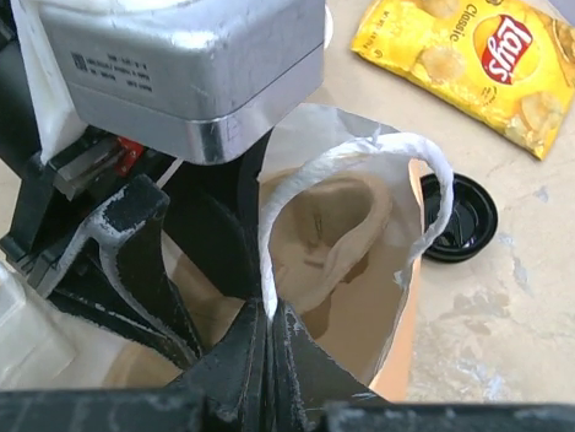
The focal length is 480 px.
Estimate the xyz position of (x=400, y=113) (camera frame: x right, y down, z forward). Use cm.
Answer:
(12.1, -10.9, 52.9)

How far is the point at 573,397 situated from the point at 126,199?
0.492 meters

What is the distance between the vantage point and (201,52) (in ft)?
0.246

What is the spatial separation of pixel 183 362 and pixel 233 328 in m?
0.102

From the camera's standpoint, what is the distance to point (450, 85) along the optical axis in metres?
0.521

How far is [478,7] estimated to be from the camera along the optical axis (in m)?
0.550

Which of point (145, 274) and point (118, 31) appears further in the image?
point (145, 274)

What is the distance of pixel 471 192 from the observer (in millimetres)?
475

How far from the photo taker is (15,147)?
0.493ft

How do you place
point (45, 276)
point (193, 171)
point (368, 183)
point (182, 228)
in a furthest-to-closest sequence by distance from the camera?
1. point (368, 183)
2. point (182, 228)
3. point (193, 171)
4. point (45, 276)

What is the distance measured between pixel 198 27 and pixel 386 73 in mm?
498

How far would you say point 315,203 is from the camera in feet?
0.848

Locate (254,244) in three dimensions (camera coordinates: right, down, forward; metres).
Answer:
(-0.014, 0.012, 0.203)

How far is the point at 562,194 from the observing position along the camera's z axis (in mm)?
519

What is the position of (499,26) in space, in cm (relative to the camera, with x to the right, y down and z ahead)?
(23.3, -20.7, 54.7)

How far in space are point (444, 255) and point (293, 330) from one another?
0.372 metres

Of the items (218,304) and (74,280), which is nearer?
(74,280)

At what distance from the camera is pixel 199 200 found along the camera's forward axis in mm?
197

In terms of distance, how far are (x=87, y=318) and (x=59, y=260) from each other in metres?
0.046

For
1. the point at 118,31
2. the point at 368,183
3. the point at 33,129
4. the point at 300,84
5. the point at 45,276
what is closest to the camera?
the point at 118,31

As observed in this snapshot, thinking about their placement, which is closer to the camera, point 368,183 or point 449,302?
point 368,183

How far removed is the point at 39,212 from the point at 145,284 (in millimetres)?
38

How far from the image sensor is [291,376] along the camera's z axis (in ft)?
0.279
